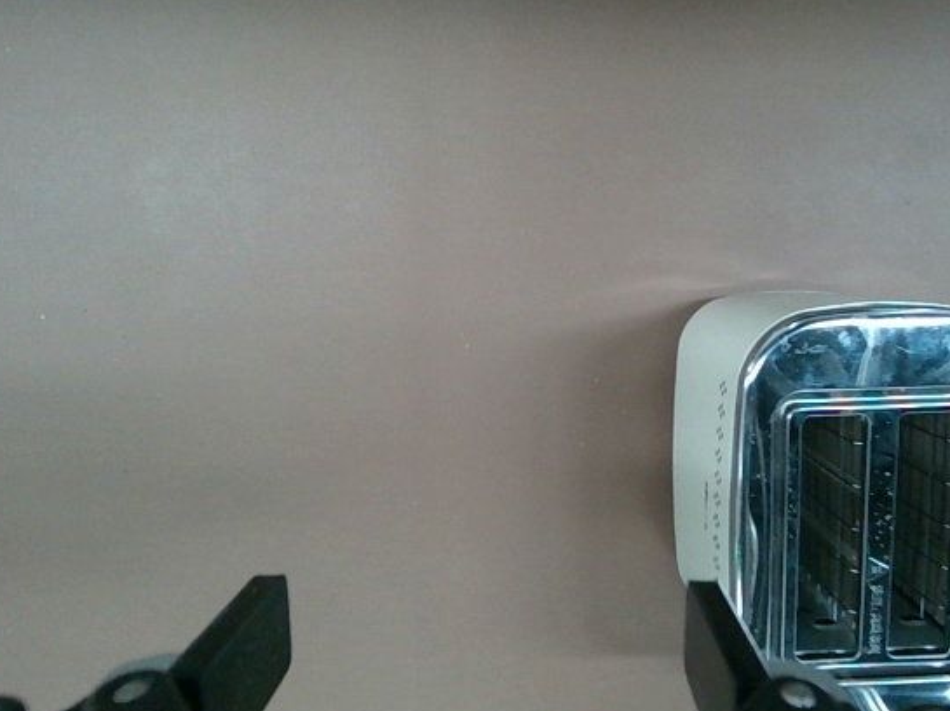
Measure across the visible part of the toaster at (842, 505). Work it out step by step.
Real span: about 21.0 cm
Edges: (836, 680), (850, 300)
Span in pixels = sqrt((850 - 836)^2 + (680 - 300)^2) = 380 px
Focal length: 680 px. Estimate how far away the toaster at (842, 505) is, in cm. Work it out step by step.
Depth = focal length * real span / span in pixels = 680 * 21.0 / 380 = 37.6 cm
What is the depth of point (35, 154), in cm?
50.0
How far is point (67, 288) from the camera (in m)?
0.513
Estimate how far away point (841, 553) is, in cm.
38.5
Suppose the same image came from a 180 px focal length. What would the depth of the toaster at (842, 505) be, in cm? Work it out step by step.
Depth = focal length * real span / span in pixels = 180 * 21.0 / 380 = 9.9 cm
